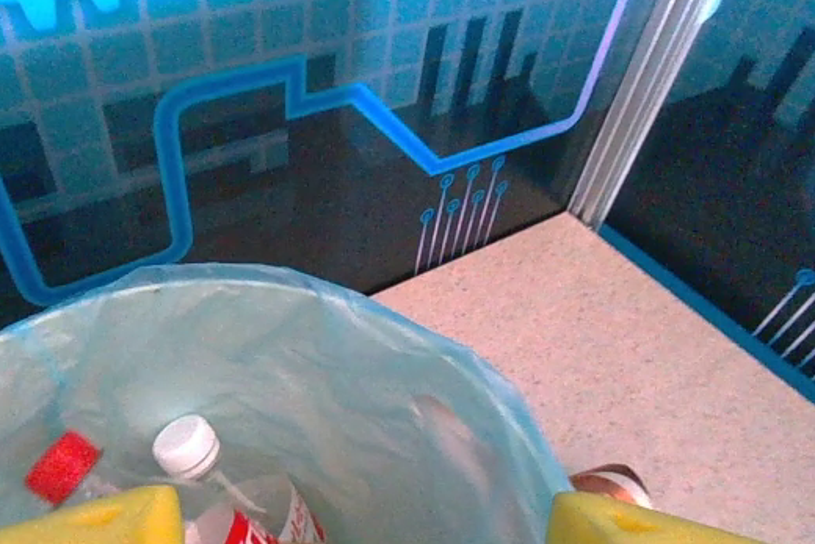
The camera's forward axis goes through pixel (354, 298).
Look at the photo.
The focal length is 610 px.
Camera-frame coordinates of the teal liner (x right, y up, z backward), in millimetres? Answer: (-13, 3, -268)
